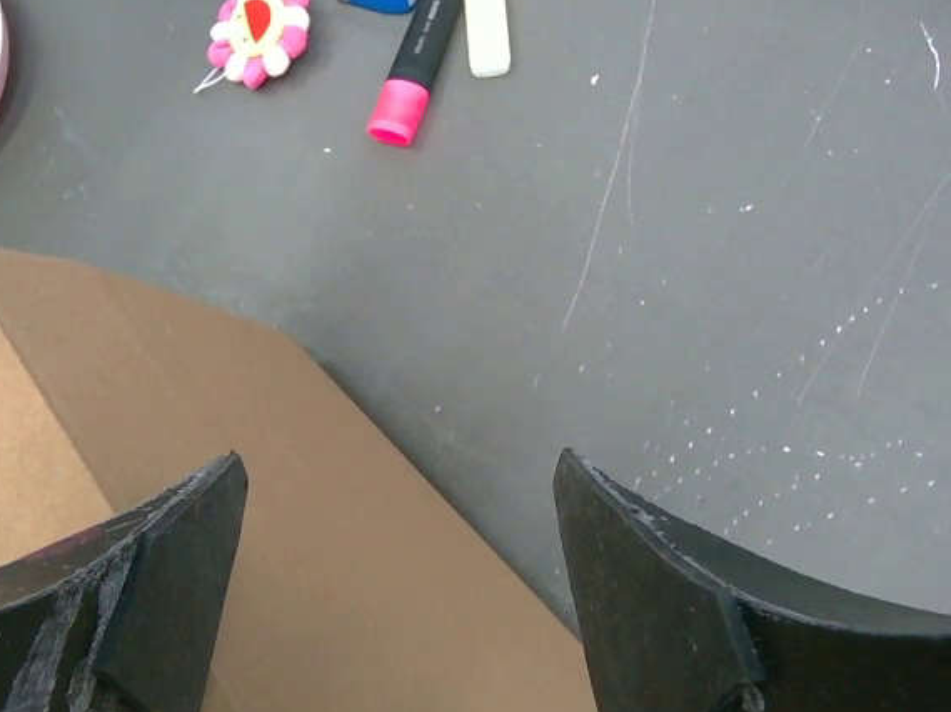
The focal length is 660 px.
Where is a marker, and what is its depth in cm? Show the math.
Position in the image: (401, 107)
Edges: (397, 55), (437, 71)
Size in the image = sqrt((437 - 397)^2 + (71 - 55)^2) = 43 px
Actual size ≈ 2.5 cm
Distance = focal length * actual size / size in the image = 660 * 2.5 / 43 = 38.4 cm
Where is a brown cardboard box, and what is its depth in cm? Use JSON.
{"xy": [55, 391], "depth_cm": 15.2}
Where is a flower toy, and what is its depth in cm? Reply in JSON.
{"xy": [259, 32], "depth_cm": 38.6}
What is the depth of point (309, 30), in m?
0.389
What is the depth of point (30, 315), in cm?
16.6
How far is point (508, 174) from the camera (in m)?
0.369
